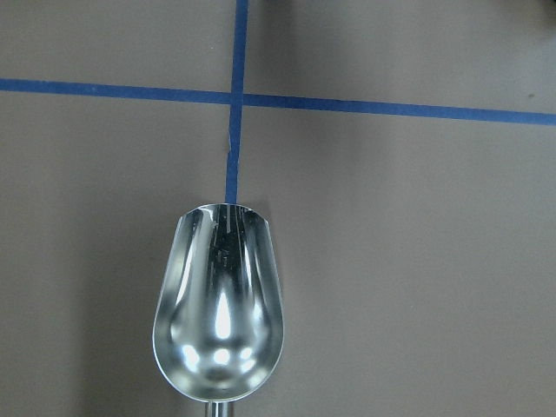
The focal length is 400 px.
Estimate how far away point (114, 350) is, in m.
0.331
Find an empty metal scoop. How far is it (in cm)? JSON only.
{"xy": [218, 304], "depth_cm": 30.8}
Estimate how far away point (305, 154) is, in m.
0.340
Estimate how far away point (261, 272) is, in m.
0.318
